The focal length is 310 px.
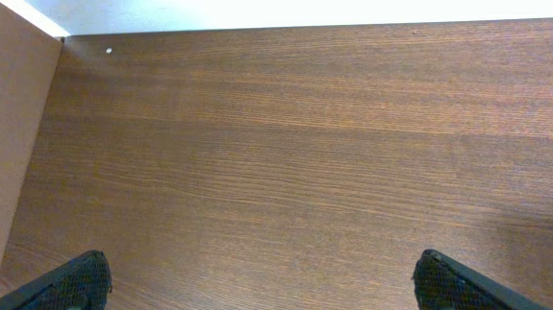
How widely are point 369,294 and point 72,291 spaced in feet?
1.10

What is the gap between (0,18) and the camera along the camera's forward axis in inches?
17.54

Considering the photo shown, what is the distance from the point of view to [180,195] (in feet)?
1.39

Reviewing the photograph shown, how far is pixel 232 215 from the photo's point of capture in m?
0.40

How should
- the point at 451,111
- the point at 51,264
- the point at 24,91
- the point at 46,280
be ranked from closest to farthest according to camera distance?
the point at 46,280, the point at 451,111, the point at 51,264, the point at 24,91

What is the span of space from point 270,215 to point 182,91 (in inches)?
8.97

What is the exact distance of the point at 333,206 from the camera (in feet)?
1.24

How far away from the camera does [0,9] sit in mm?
445

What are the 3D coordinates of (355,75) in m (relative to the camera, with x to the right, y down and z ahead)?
(0.103, -0.104, 0.411)

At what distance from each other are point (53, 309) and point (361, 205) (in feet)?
1.11

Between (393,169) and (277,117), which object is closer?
(393,169)

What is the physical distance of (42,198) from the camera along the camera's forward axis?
0.47m

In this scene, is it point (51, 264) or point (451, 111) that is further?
point (51, 264)

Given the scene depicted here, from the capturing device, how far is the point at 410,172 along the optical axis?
1.210 feet

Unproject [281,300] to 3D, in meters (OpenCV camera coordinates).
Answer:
(0.005, 0.171, 0.364)

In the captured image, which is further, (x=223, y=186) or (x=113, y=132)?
(x=113, y=132)

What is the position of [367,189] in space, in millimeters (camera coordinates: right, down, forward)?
(108, 41, 374)

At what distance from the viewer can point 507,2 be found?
14.37 inches

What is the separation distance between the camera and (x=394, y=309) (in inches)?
13.34

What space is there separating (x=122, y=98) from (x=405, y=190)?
1.407 ft

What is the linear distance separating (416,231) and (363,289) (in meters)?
0.09

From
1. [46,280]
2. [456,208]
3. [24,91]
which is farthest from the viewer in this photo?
[24,91]

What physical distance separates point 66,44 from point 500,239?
27.64 inches
